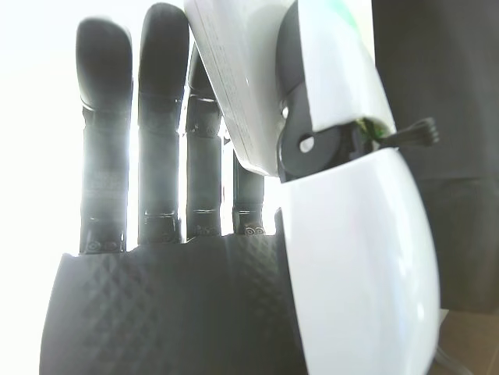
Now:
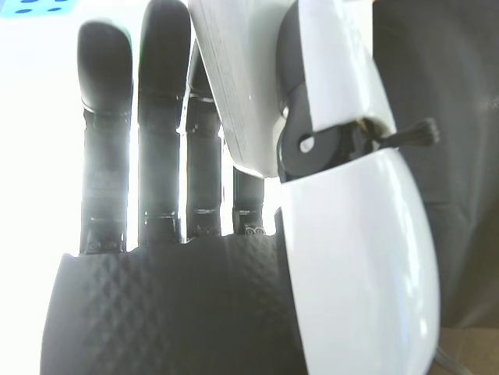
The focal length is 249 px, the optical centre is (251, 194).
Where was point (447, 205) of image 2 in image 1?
[482, 180]
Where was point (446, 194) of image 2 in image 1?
[481, 169]
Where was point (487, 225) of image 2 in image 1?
out of view
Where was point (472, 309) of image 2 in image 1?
out of view
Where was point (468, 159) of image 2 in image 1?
out of view
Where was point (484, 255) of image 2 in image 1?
out of view
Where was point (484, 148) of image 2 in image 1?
out of view
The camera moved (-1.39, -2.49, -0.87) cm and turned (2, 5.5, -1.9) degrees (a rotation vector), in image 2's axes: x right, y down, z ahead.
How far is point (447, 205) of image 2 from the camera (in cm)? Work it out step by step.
Same point in image 1: (482, 180)
Lens distortion: too large to triangulate
Depth by eye ≈ 65.9 cm
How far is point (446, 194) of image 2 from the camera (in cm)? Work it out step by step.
Same point in image 1: (481, 169)
Lens distortion: too large to triangulate
Depth by eye ≈ 65.3 cm
